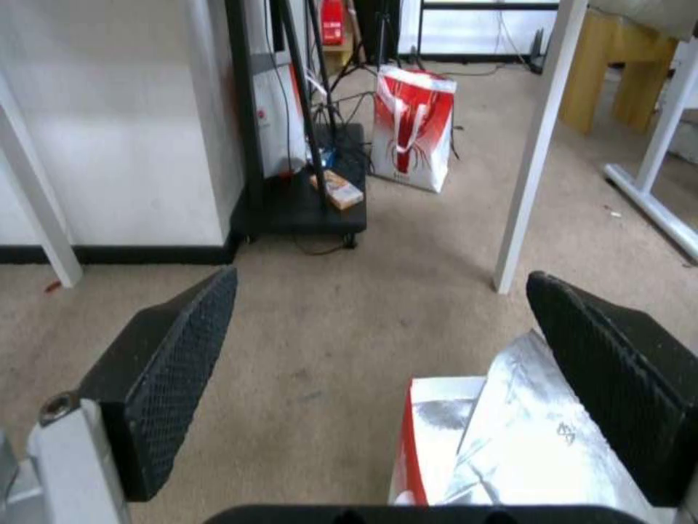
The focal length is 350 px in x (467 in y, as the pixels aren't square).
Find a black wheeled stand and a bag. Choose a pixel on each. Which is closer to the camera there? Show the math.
Black wheeled stand: pixel (277, 204), depth ≈ 113.0 cm
Bag: pixel (413, 113), depth ≈ 125.8 cm
Depths: 113.0 < 125.8
Closer: black wheeled stand
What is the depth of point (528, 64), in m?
2.68
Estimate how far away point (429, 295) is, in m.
0.97
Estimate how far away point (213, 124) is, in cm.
94.2
